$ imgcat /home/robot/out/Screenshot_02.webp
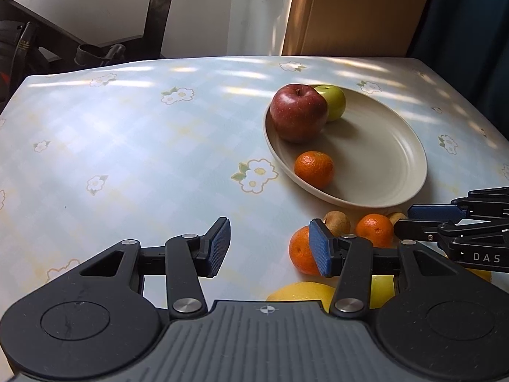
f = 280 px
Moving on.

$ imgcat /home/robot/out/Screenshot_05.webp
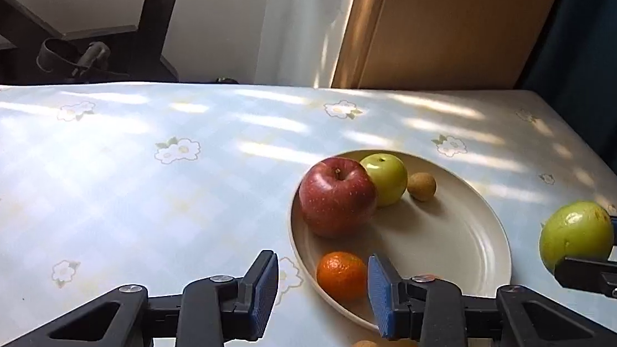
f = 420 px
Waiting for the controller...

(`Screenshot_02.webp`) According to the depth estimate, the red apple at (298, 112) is 27 cm from the camera.
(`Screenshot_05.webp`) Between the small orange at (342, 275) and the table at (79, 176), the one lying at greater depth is the table.
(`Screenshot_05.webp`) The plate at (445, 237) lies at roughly 36 cm from the camera.
